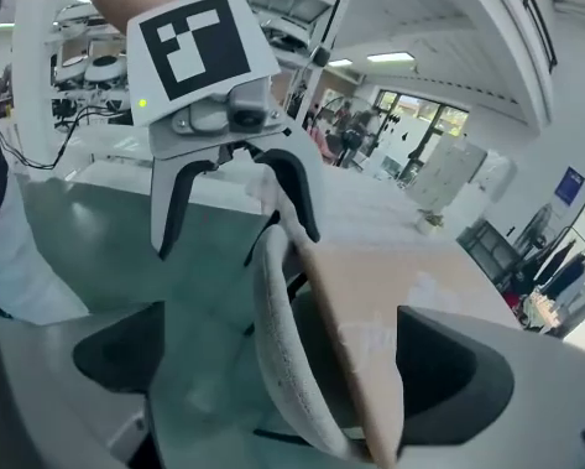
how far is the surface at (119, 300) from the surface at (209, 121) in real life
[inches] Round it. I'd say 43 in.
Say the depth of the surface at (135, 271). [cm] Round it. About 85 cm from the camera.
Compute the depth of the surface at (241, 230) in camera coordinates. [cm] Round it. Roughly 144 cm.
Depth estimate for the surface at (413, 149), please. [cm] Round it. 410 cm or so.
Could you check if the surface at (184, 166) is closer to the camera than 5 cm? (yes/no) No
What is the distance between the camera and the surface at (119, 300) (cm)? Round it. I'd estimate 71 cm.
